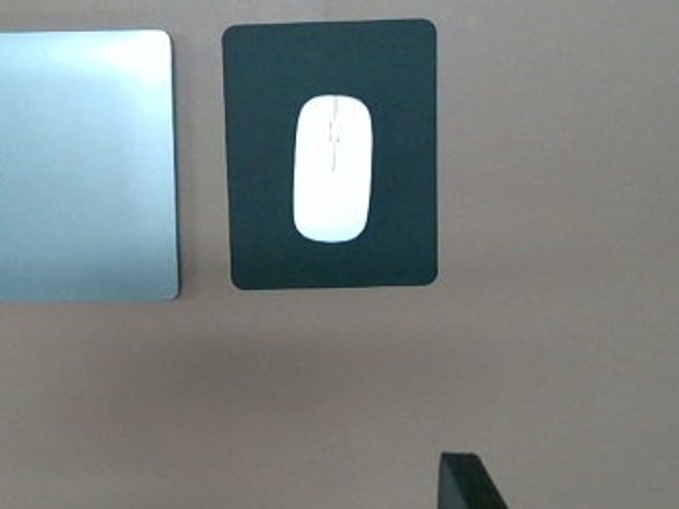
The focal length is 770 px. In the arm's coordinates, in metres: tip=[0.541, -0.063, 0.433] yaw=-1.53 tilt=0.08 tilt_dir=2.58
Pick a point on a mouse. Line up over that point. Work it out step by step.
Mouse: at (332, 125)
Where the gripper would land: (275, 175)
Gap right in the picture ≈ 0.046 m
Gap up in the picture ≈ 0.038 m
Picture right, in the arm's axes = (cos(yaw), sin(yaw)) = (cos(-1.53), sin(-1.53)) = (0.041, -0.999)
Picture up, in the arm's axes = (-sin(yaw), cos(yaw)) = (0.999, 0.041)
Move = gap right × picture right + gap up × picture up = 0.046 × (0.041, -0.999) + 0.038 × (0.999, 0.041) = (0.040, -0.044) m
New position = tip + move = (0.541, -0.063) + (0.040, -0.044) = (0.581, -0.107) m
Distance to move = √(0.040² + (-0.044)²) = 0.059 m
Already lined up (within 0.02 m)? 0.059 ≥ 0.02, so no
